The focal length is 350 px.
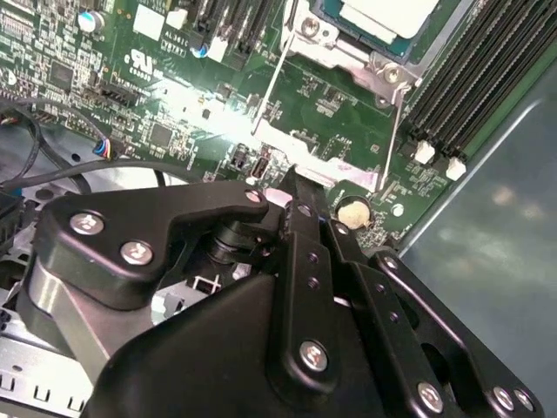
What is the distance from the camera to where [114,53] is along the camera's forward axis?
17.7cm

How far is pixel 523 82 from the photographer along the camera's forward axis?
173 mm

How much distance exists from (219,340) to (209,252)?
4.8cm

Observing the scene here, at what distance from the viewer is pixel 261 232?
0.365 ft

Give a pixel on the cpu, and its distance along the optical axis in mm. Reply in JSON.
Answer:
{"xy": [386, 15], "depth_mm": 155}

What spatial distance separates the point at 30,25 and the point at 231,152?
11.8cm

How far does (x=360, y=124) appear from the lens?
189mm

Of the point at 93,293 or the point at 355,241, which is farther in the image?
the point at 355,241

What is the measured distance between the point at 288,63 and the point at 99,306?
14.9cm

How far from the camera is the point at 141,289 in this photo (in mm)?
67

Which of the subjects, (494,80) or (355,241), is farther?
(494,80)

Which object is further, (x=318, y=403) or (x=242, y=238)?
(x=242, y=238)

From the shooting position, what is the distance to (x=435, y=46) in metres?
0.17

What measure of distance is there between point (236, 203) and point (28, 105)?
16.2 centimetres

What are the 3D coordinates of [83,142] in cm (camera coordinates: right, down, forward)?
(-12.3, -4.1, 21.6)

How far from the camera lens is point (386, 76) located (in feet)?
0.55

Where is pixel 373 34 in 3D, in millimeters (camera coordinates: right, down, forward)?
(45, -81, 161)

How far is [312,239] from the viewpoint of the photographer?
10.9 cm
